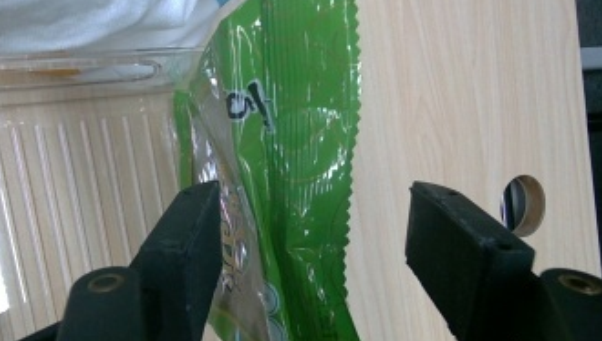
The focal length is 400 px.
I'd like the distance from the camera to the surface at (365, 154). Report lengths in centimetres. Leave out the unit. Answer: 26.6
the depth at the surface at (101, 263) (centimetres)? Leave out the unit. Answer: 20.3
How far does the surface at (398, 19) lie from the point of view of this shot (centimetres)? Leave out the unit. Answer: 27.5
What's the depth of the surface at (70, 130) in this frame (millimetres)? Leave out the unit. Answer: 198
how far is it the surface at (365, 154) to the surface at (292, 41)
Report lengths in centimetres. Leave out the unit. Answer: 18.3
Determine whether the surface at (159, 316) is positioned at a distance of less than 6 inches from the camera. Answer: yep
